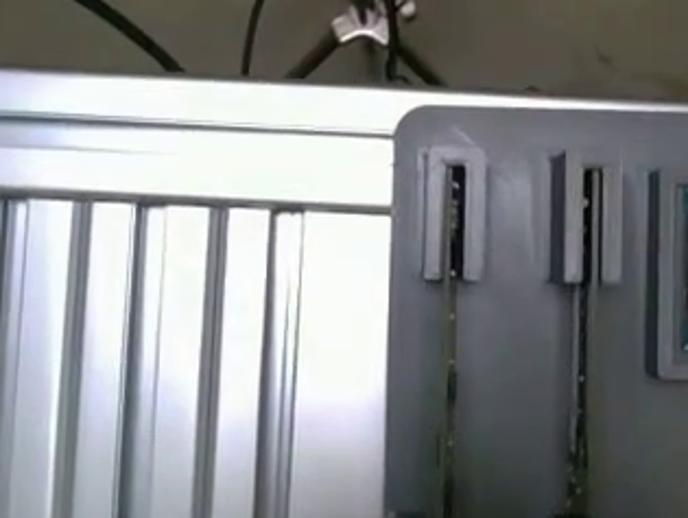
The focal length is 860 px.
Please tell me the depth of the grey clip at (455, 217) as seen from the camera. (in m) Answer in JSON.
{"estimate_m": 0.224}
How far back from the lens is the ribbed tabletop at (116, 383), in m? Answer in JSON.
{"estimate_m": 0.256}
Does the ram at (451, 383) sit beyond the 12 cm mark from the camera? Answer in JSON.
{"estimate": true}
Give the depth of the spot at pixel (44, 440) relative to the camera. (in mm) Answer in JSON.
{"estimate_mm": 256}
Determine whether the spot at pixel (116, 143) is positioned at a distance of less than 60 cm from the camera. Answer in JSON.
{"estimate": true}
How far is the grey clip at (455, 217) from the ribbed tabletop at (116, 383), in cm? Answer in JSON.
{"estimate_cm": 11.0}
